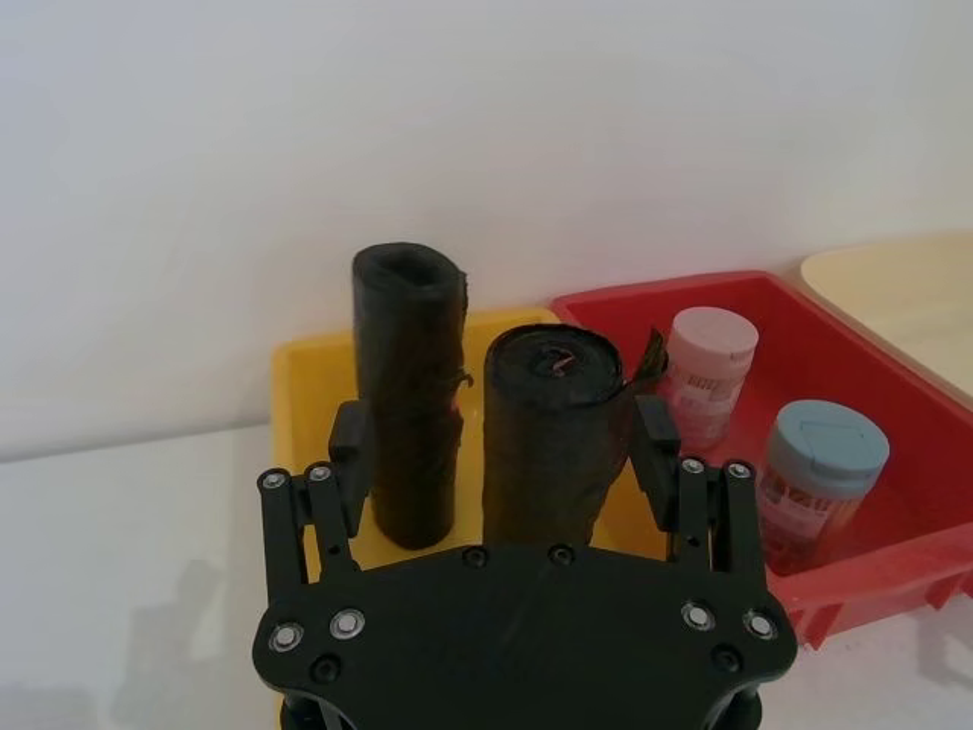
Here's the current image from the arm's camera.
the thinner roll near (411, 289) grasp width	4.3 centimeters
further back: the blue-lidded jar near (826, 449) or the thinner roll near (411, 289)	the blue-lidded jar
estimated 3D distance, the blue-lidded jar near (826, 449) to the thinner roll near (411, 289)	21.3 centimeters
